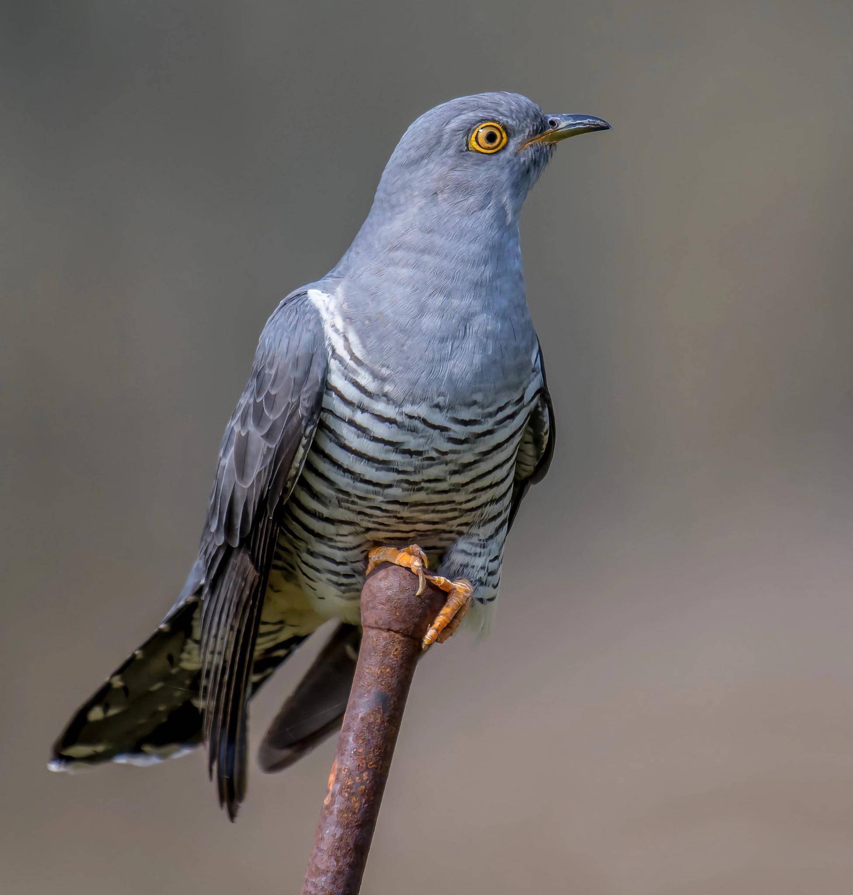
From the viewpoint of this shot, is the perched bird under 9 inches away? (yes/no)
no

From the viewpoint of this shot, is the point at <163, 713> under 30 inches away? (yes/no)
yes

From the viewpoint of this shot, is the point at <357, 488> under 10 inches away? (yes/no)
no

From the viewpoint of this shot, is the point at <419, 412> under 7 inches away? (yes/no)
no

